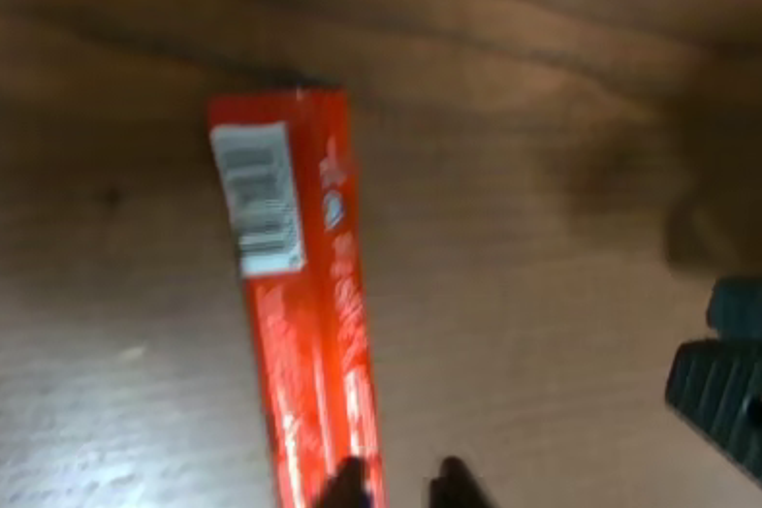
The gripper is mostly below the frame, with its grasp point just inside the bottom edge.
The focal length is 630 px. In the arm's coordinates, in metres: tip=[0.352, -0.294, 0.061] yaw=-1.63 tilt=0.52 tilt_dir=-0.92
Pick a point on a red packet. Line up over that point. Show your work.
Red packet: pixel (303, 309)
Going straight down, the gripper lands at: (294, 384)
Error right in the picture ~ 0.002 m
Error up in the picture ~ 0.018 m
Picture right, in the arm's axes = (cos(yaw), sin(yaw)) = (cos(-1.63), sin(-1.63)) = (-0.059, -0.998)
Picture up, in the arm's axes = (-sin(yaw), cos(yaw)) = (0.998, -0.059)
Move = error right * picture right + error up * picture up = 0.002 * (-0.059, -0.998) + 0.018 * (0.998, -0.059) = (0.018, -0.003) m
Target = tip + move = (0.352, -0.294) + (0.018, -0.003) = (0.370, -0.297) m
Distance to move = sqrt(0.018**2 + (-0.003)**2) = 0.018 m
Lined up to begin with (within 0.02 m)? 0.018 < 0.02, so yes
